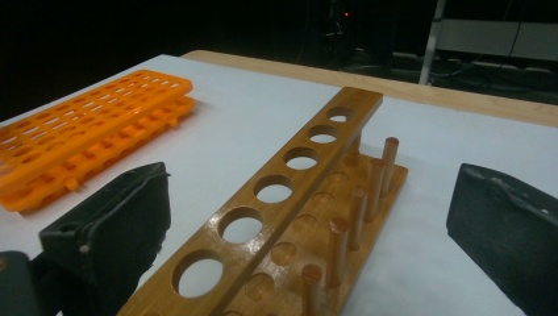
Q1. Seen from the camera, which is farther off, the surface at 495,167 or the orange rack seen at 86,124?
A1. The orange rack seen at 86,124.

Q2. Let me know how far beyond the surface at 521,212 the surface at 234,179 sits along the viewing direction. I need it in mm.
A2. 234mm.

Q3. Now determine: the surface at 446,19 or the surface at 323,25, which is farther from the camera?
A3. The surface at 323,25.

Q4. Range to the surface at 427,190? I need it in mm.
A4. 262mm.

